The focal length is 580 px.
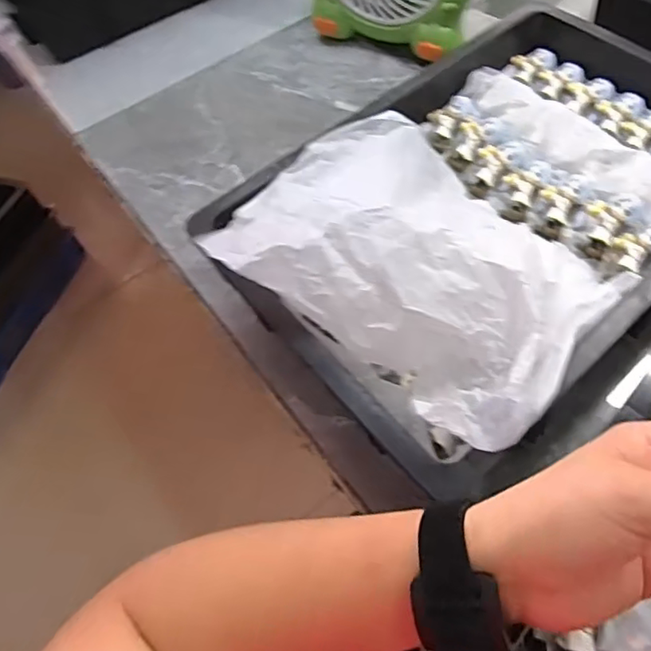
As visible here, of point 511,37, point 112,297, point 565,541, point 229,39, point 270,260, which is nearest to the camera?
point 565,541

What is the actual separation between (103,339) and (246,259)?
1.452m

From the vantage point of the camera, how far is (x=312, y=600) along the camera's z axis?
0.272 meters

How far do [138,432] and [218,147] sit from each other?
4.207 feet

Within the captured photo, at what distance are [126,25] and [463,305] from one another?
70.2 centimetres

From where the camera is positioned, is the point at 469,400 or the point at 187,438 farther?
the point at 187,438

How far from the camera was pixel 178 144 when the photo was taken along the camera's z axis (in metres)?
0.684

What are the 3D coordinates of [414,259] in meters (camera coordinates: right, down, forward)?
(0.060, -0.045, 0.374)

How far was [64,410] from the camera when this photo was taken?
172.3cm

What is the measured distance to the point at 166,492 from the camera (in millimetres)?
1819

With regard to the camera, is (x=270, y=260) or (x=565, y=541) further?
(x=270, y=260)

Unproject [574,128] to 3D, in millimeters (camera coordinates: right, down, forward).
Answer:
(237, -188, 508)

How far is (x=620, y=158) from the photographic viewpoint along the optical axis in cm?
48.5

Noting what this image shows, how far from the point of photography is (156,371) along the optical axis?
1774 mm

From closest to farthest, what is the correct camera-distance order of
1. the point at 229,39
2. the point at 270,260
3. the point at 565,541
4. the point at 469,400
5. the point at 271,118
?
the point at 565,541 → the point at 469,400 → the point at 270,260 → the point at 271,118 → the point at 229,39

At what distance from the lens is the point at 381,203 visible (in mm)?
390

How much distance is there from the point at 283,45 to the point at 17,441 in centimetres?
136.1

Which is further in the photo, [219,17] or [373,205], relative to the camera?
[219,17]

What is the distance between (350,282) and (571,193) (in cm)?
23.7

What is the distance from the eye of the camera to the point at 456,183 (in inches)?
20.82

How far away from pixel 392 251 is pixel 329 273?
0.046 meters

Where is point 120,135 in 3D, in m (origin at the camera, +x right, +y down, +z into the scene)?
(-0.242, -0.234, 0.720)

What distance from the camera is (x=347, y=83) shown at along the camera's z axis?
0.696 metres
